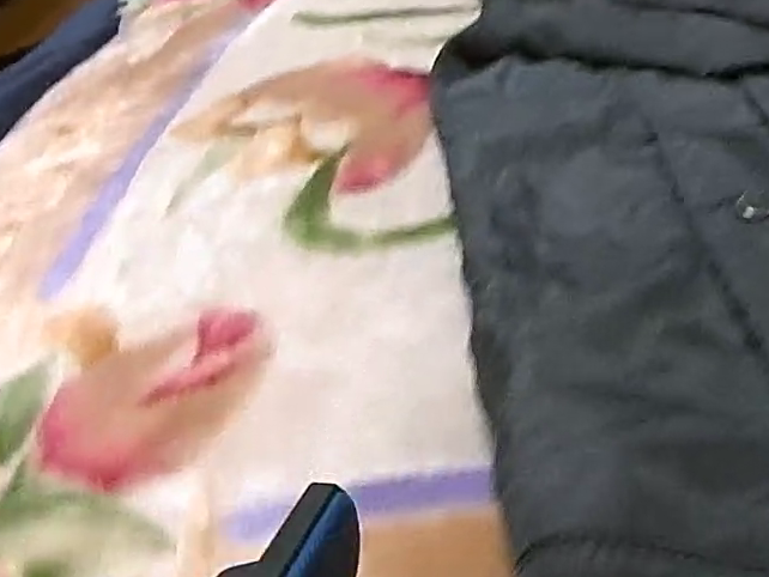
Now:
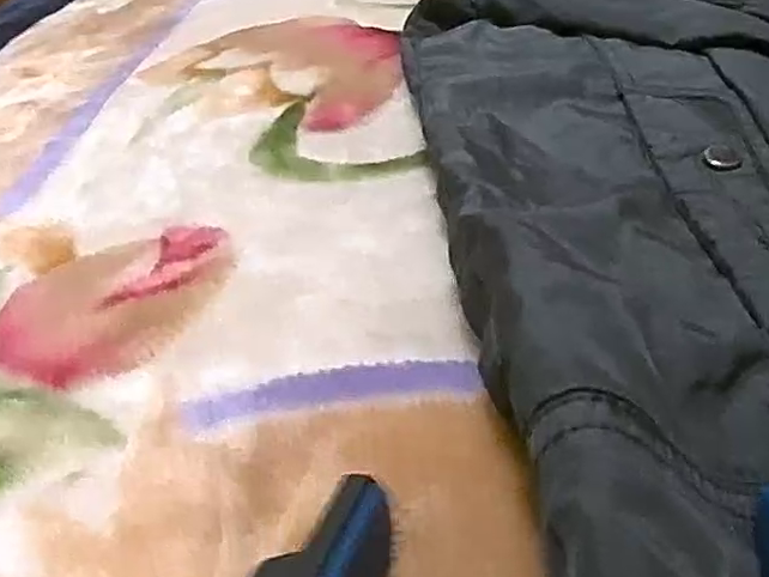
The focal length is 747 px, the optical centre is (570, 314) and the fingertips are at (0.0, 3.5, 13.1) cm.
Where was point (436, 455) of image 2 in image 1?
[462, 568]
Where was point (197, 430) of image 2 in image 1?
[238, 540]
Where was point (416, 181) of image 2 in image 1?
[447, 249]
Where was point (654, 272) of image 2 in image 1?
[680, 351]
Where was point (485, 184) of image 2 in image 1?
[505, 275]
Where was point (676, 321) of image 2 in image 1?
[700, 409]
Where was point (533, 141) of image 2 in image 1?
[562, 201]
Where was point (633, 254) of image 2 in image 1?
[659, 331]
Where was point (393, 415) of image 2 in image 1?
[422, 532]
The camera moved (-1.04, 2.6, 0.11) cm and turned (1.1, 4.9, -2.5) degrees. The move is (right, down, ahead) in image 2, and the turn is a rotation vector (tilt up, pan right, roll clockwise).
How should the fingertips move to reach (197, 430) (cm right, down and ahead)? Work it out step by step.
Same point in image 1: (238, 540)
Lens distortion: too large to triangulate
Estimated depth ≈ 14.5 cm
Right of the camera ≈ -8.0 cm
Down from the camera ≈ 2.5 cm
From the fingertips = (right, down, depth) - fingertips = (-8.0, 2.5, 14.5) - (0.0, 3.5, 13.1) = (-8.0, -1.0, 1.4) cm
Between the fingers? no
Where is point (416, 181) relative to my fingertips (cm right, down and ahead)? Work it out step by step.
Same point in image 1: (447, 249)
Lens distortion: small
Without the rotation = (447, 249) rotated by (-1.1, -4.9, 2.5) degrees = (383, 256)
Shift in y = 256 - 181 = 75 px
Pixels from centre = 256 - 314 = -58 px
Depth = (focal length · move down - pixels from centre · move ahead) / shift = (747 · 2.6 - (-58) · 0.11) / 75 = (1942.2 - (-6.38)) / 75 = 1948.58 / 75 = 26.0 cm
Right of the camera ≈ -5.5 cm
Down from the camera ≈ -4.8 cm
From the fingertips = (right, down, depth) - fingertips = (-5.5, -4.8, 26.0) - (0.0, 3.5, 13.1) = (-5.5, -8.3, 12.9) cm
Between the fingers? no
